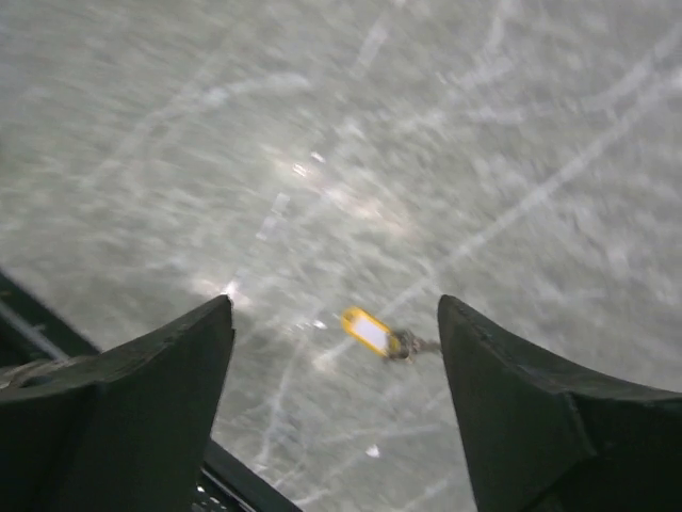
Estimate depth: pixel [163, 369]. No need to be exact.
9 cm
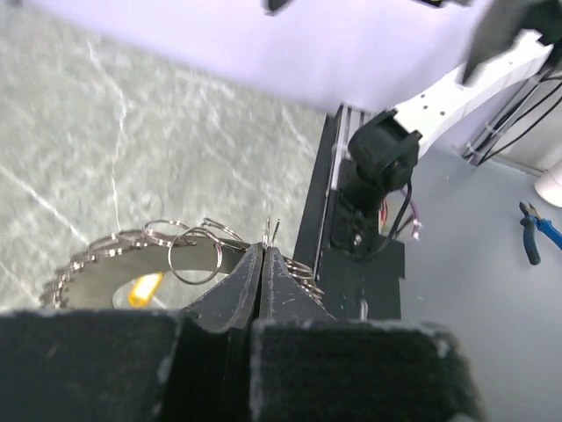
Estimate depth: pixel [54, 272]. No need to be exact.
36 cm
